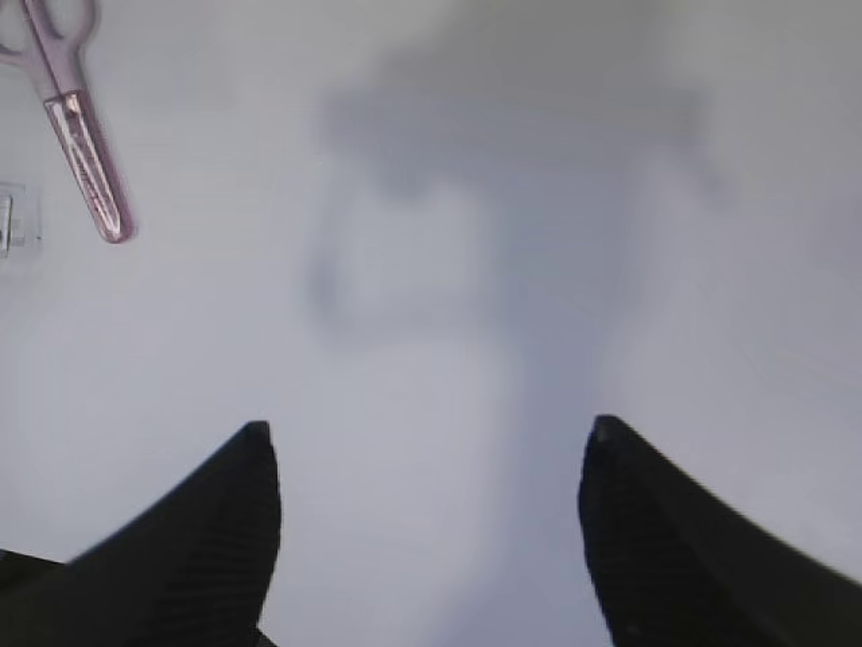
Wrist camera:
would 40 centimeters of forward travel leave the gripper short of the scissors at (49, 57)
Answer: No
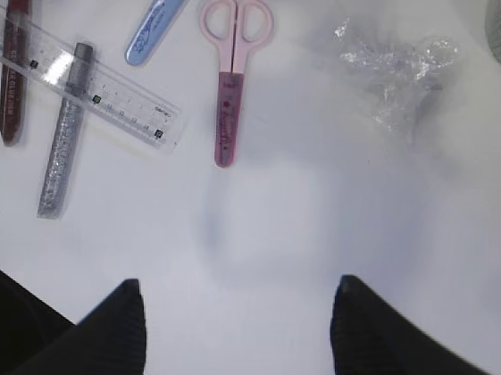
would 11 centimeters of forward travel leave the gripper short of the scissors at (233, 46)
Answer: Yes
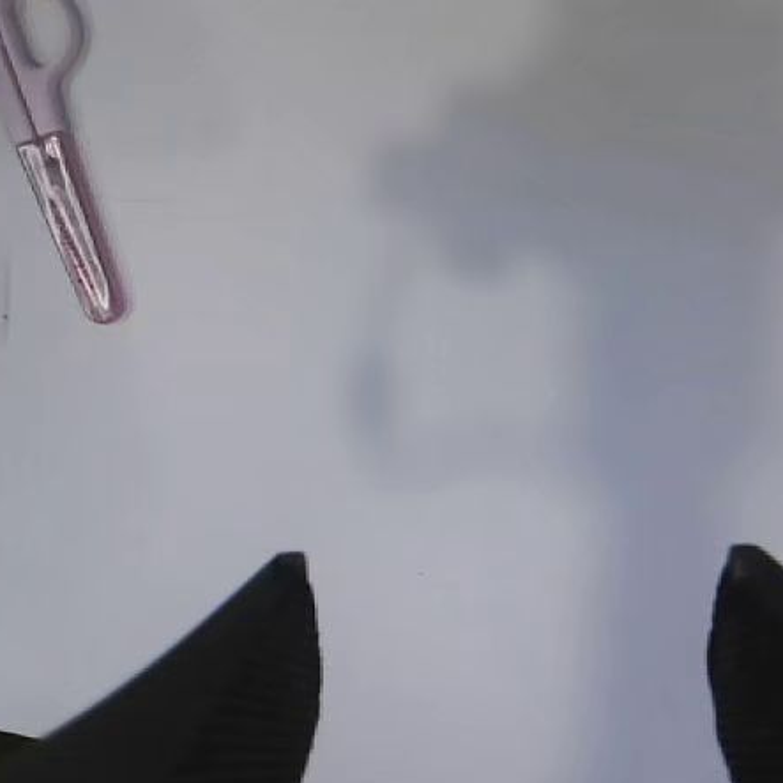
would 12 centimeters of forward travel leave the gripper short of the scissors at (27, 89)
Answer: Yes
